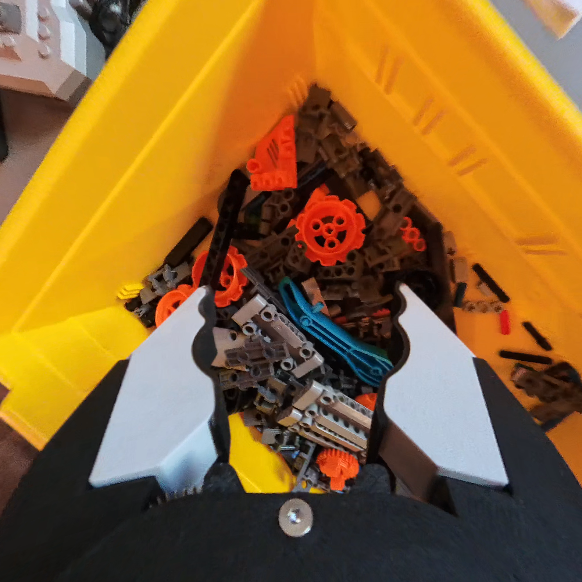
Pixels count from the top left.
Point (39, 443) lies at roughly 0.124 metres from the camera.
Point (474, 397) sits 0.072 metres from the camera.
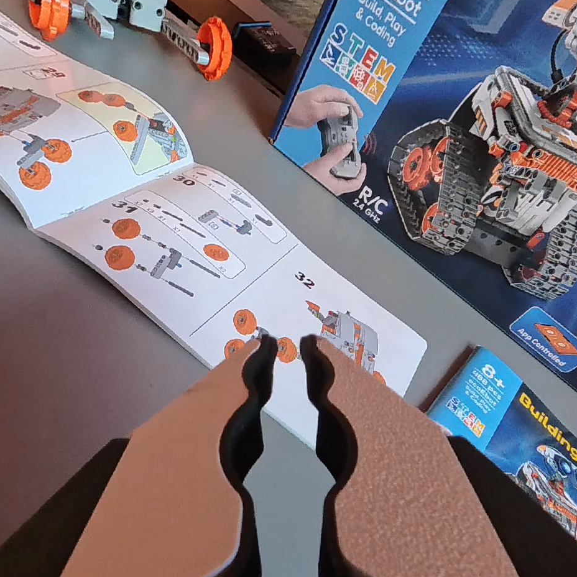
Point (382, 202) lies at roughly 0.371 metres from the camera.
Point (219, 129) sits 0.382 metres from the camera.
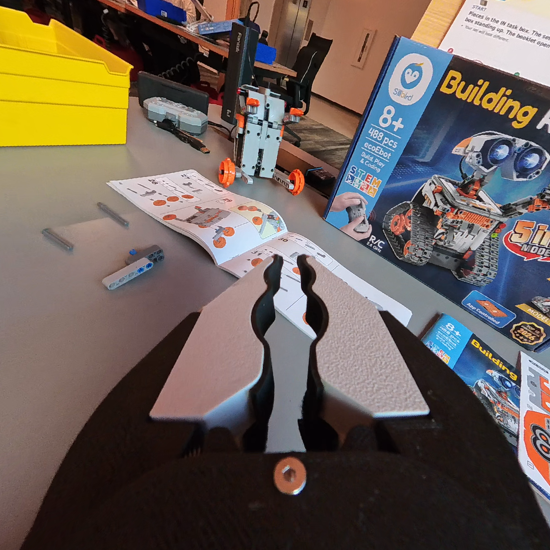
Point (442, 180) lies at roughly 0.305 metres from the camera.
Point (282, 93) sits 2.837 metres from the camera.
